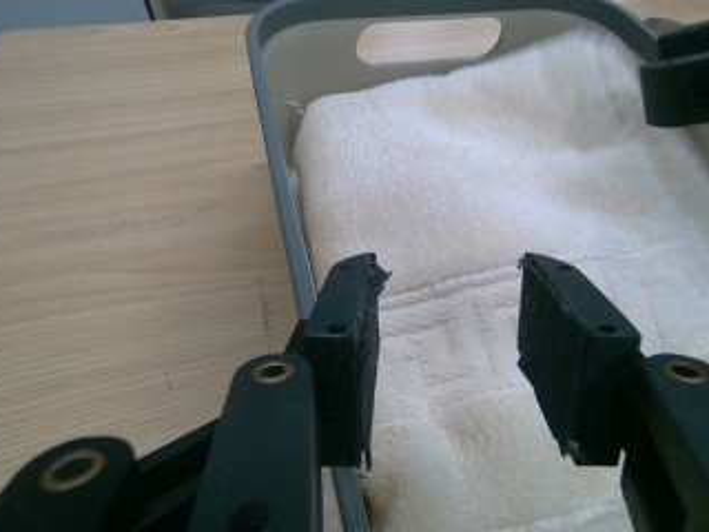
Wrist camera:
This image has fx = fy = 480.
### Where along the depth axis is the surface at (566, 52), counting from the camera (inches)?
about 9 in

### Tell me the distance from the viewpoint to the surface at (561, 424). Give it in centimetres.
about 8 cm

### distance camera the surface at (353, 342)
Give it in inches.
about 3 in

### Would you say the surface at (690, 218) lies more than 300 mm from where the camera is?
no

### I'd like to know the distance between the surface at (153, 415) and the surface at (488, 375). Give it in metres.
about 0.13 m

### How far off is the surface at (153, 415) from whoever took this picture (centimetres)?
about 20 cm

